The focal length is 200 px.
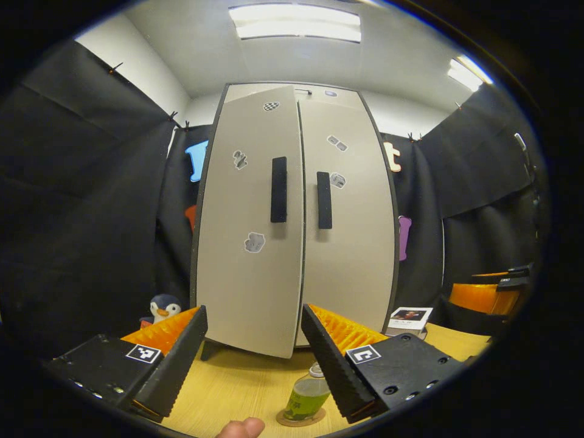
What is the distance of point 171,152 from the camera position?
112.3 centimetres

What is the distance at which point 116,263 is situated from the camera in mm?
644

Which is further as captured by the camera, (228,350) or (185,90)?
(185,90)

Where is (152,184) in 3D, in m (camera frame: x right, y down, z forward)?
(-0.828, -0.250, 0.958)

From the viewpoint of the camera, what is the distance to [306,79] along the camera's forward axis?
1.709 meters

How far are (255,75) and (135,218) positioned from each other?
7.036 feet

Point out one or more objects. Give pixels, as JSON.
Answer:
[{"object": "coaster", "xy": [300, 420]}, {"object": "wooden table", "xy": [239, 389]}, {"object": "cabinet", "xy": [294, 219]}]

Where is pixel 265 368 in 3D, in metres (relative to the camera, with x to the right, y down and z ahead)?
(-0.049, 0.458, 0.380)

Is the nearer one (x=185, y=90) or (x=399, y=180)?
(x=399, y=180)

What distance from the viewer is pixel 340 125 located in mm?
514

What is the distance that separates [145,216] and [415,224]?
163.7 centimetres

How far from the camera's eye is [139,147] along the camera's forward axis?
84.1cm

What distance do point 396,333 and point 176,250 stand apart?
117.3 centimetres

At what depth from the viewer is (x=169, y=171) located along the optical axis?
1.072 m

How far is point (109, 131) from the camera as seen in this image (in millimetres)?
596

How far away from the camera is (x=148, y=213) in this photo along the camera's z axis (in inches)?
35.76

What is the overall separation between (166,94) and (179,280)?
84.78 inches

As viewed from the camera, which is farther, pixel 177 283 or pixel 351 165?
pixel 177 283
